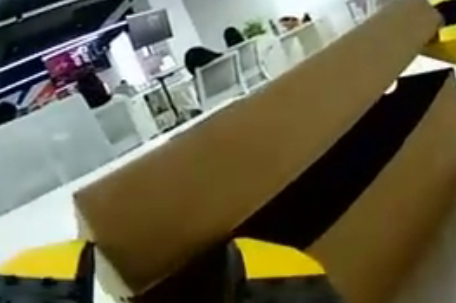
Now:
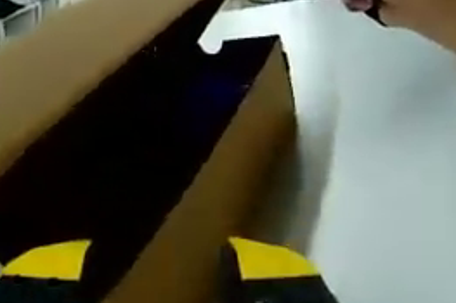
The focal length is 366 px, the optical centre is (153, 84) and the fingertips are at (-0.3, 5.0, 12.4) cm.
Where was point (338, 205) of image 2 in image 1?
out of view
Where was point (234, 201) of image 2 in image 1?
[383, 255]
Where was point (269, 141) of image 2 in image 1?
[437, 189]
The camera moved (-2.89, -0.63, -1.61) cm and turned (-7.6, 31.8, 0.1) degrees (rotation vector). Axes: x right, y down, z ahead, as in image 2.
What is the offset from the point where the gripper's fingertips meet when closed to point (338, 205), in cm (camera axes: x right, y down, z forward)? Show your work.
In image 1: out of view, so can't triangulate
Estimated depth: about 23.9 cm
Right of the camera: about 14.0 cm
Down from the camera: about 9.0 cm
From the fingertips = (right, down, depth) - fingertips = (14.0, 9.0, 23.9) - (-0.3, 5.0, 12.4) = (14.3, 4.0, 11.5) cm
Between the fingers? no
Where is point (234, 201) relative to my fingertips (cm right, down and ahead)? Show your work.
In image 1: (383, 255)
Lens distortion: too large to triangulate
Estimated depth: about 22.8 cm
Right of the camera: about 5.4 cm
Down from the camera: about 7.7 cm
From the fingertips = (right, down, depth) - fingertips = (5.4, 7.7, 22.8) - (-0.3, 5.0, 12.4) = (5.7, 2.7, 10.4) cm
Between the fingers? no
